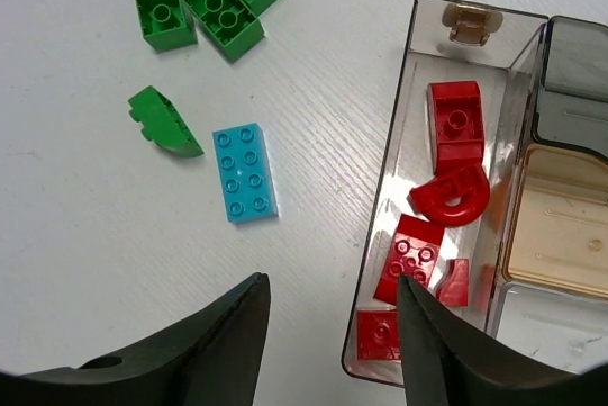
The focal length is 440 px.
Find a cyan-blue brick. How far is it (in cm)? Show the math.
Position in the image: (244, 170)
Endpoints: (236, 127), (253, 219)
Apparent size = sqrt((253 - 236)^2 + (219 - 127)^2) = 94 px
Actual size: about 6.4 cm
Depth = focal length * actual size / apparent size = 440 * 6.4 / 94 = 30.0 cm
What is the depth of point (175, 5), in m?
0.316
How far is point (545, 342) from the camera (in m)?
0.304
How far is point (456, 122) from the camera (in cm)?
30.3
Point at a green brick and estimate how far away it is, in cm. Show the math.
Position in the image: (166, 21)
Endpoints: (140, 26), (189, 13)
Apparent size = sqrt((189 - 140)^2 + (26 - 13)^2) = 51 px
Actual size: about 3.5 cm
Depth = focal length * actual size / apparent size = 440 * 3.5 / 51 = 30.2 cm
